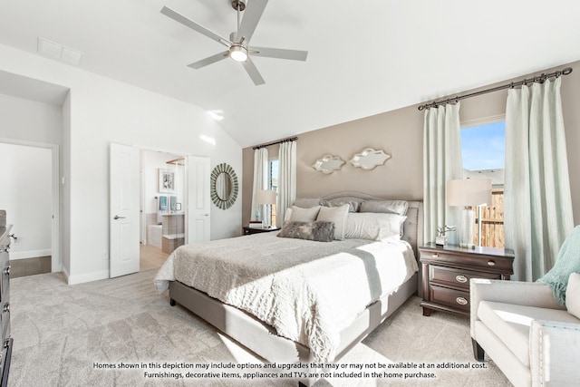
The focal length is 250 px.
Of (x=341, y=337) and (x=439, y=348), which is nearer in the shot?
(x=341, y=337)

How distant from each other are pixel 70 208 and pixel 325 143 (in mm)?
4019

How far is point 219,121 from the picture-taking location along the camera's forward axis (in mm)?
5320

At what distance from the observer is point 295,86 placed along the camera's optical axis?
3680mm

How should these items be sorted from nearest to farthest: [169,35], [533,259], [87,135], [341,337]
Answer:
[341,337], [533,259], [169,35], [87,135]

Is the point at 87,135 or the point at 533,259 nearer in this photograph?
the point at 533,259

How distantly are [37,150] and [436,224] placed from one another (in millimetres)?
7650

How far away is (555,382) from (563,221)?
1810 millimetres

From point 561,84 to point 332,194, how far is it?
277 cm

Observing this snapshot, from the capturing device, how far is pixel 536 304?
173 cm

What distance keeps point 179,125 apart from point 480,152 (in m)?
4.79

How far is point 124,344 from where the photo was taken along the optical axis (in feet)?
6.69

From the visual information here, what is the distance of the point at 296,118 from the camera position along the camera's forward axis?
14.2ft

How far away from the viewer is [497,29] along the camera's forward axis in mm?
2264

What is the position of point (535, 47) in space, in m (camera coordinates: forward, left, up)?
(2.32, -2.28, 1.36)

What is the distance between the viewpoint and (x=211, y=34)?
2066mm

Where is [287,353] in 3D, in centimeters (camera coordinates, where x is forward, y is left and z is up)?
(159, 1, -102)

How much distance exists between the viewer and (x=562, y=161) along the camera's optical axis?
2.27 m

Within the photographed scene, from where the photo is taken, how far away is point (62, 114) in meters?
4.31

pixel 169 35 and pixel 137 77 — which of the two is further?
pixel 137 77

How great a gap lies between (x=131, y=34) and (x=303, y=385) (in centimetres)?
379

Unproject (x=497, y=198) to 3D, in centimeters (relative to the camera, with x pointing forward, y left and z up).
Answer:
(282, -234, -5)

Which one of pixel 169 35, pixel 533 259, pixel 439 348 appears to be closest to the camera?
pixel 439 348
